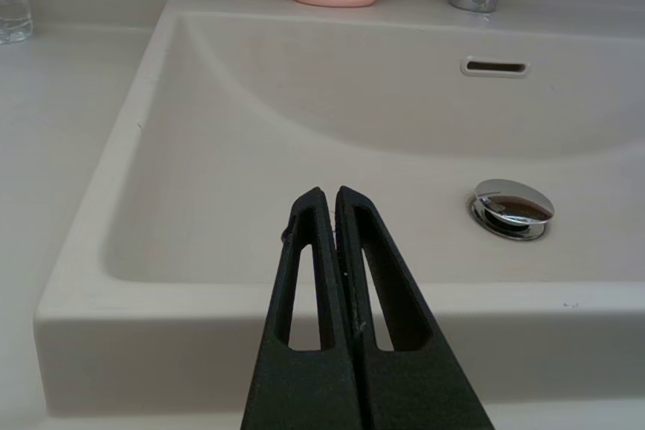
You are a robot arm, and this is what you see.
> To put the sink basin @ [292, 99] where the drain plug @ [510, 207] is, should it go right or left in the photo?
right
> Is the drain plug @ [510, 207] too wide for fingers limited to a 3 cm opening? (Y/N)
Y
> To get the drain plug @ [510, 207] onto the sink basin @ [292, 99], is the required image direction down or up?
up
